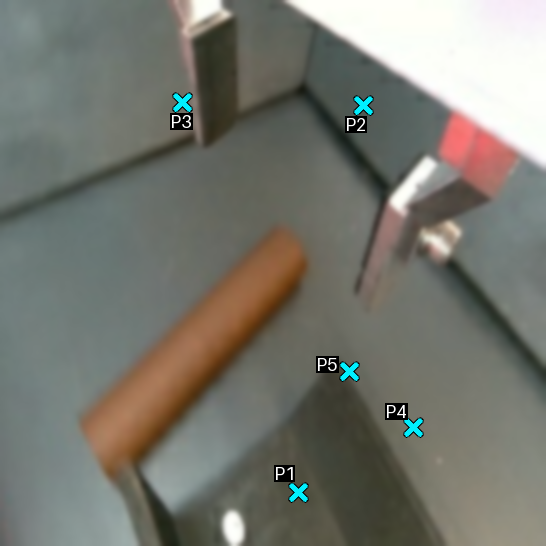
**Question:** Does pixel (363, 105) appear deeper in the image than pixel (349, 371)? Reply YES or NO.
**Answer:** YES

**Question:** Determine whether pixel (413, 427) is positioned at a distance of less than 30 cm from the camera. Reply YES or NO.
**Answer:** YES

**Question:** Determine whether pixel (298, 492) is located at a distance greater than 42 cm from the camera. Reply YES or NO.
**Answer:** NO

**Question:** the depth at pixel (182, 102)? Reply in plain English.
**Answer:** Roughly 31.0 cm.

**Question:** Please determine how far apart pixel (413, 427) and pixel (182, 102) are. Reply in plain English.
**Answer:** roughly 25.9 cm

